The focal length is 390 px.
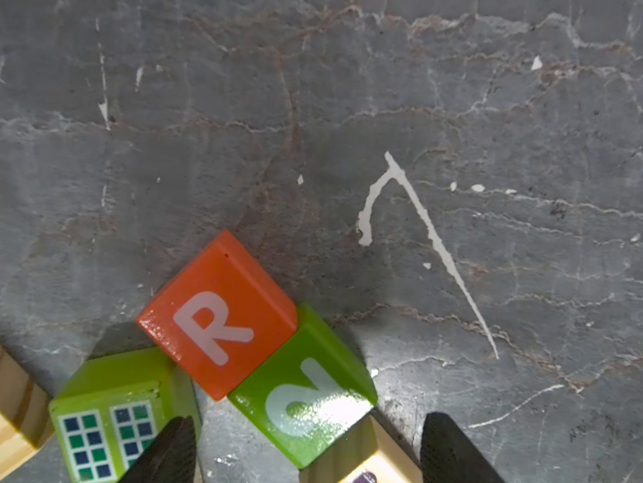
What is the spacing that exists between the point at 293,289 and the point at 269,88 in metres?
0.053

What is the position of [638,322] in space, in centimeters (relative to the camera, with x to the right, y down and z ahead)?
(9.9, 2.3, 12.8)

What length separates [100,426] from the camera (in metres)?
0.098

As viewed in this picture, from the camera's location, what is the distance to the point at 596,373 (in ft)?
0.430

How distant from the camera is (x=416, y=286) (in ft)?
0.388

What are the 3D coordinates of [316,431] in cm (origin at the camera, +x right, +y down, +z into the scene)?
(-0.1, 4.7, 10.8)

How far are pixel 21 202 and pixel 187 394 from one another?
0.066 meters

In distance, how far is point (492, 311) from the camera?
0.402 ft

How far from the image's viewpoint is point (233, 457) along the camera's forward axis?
0.125m

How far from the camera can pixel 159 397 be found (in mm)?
97

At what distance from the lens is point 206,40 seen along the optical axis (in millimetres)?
97

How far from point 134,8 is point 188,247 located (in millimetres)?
59

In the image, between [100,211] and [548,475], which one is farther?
[548,475]

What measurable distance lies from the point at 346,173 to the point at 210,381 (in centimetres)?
6.3

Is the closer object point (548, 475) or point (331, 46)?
point (331, 46)

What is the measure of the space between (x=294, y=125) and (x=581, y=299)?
0.330ft

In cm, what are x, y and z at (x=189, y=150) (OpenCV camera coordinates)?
(-3.6, -2.3, 10.3)

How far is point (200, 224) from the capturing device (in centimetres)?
10.8

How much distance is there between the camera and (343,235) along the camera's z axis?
0.113m
